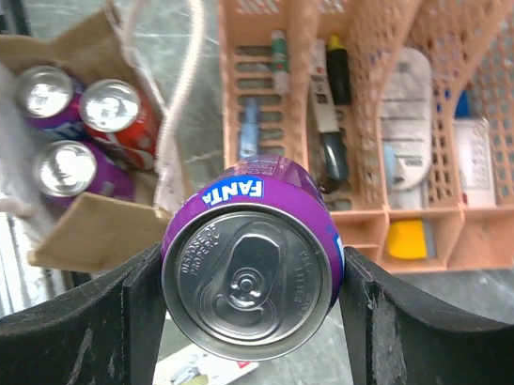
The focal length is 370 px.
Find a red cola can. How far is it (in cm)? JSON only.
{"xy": [118, 116], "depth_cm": 34.8}
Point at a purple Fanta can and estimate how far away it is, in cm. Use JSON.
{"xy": [50, 93], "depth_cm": 34.8}
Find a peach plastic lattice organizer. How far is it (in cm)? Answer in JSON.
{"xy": [490, 40], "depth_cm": 32.7}
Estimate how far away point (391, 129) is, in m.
0.444
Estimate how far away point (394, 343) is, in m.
0.085
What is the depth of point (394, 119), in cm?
44.3
